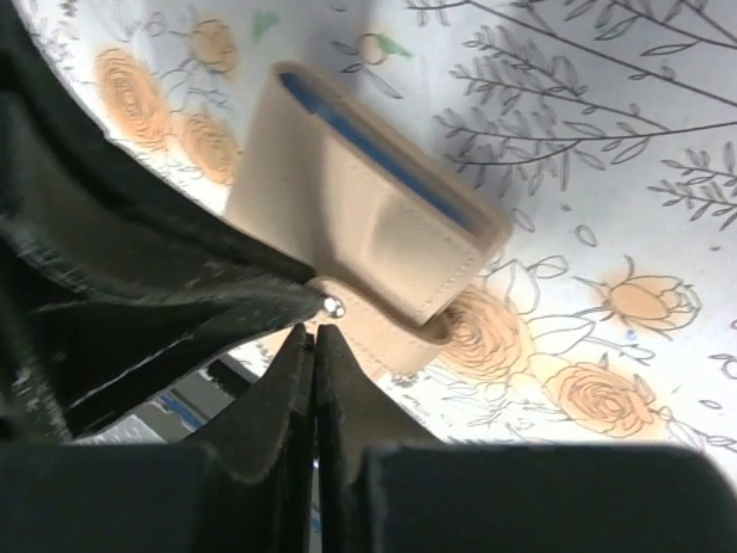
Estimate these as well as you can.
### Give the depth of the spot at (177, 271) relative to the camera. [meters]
About 0.126 m.

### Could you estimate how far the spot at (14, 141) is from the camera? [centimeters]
I'd say 7.9 cm.

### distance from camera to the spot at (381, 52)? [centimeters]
It's 15.0 cm away.

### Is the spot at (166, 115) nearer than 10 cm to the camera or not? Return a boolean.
False

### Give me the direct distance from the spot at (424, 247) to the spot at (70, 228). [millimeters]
It's about 94 mm.

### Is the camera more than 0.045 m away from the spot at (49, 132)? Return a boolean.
True

